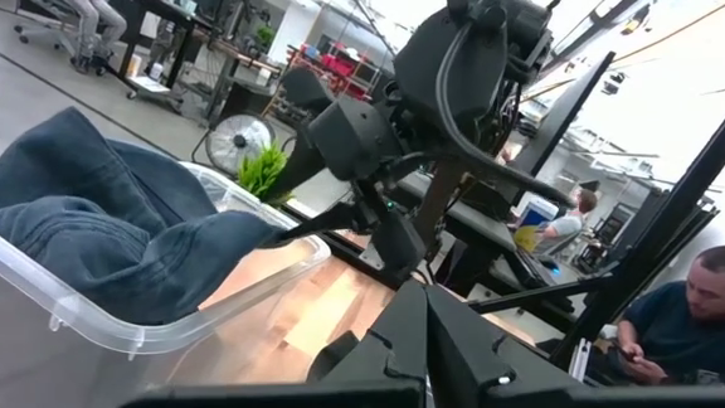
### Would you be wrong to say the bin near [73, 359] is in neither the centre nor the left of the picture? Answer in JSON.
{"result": "yes"}

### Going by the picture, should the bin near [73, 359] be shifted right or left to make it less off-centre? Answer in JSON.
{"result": "right"}

